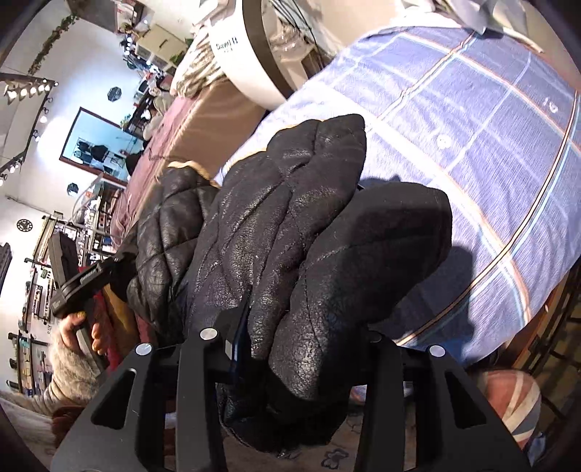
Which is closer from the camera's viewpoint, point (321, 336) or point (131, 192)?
point (321, 336)

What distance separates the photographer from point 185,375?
0.191ft

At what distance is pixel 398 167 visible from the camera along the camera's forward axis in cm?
32.0

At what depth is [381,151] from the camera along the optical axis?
34.0cm

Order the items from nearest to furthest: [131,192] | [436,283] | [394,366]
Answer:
[394,366] < [436,283] < [131,192]

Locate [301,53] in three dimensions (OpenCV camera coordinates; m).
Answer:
(0.056, -0.784, 0.695)

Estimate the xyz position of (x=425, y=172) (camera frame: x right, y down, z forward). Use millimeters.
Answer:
(215, -106, 293)

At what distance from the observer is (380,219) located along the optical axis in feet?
0.305

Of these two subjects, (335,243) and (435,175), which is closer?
(335,243)

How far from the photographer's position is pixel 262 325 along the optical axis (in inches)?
3.64

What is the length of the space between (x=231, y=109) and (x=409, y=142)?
1141mm

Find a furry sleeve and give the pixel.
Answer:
(61, 378)

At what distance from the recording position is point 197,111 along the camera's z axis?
1.014 m

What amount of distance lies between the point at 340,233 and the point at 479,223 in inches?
11.14

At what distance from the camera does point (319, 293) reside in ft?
0.288

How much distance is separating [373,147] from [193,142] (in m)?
1.086

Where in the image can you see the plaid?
(490, 152)

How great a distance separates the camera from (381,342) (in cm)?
8.0

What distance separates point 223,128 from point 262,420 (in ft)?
4.447
